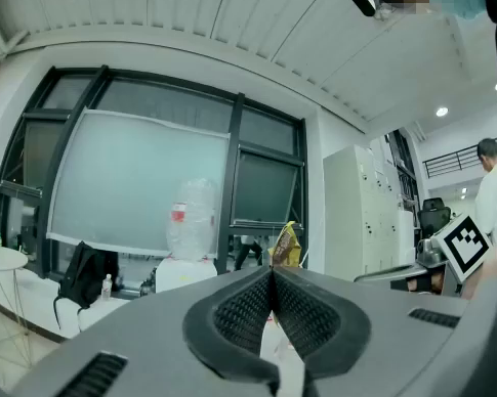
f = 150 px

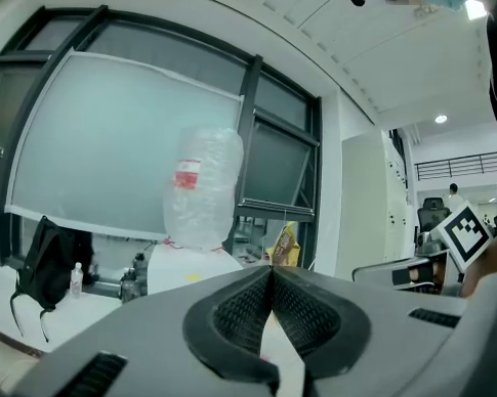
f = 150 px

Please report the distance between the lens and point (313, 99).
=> 1.9 m.
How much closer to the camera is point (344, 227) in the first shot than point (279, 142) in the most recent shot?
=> 0.3 m.
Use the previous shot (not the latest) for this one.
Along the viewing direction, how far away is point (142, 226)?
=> 1.3 m.
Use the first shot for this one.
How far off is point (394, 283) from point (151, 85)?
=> 2.5 m.
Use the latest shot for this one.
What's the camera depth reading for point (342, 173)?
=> 1.4 m.
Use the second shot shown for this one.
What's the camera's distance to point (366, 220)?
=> 1.1 m.
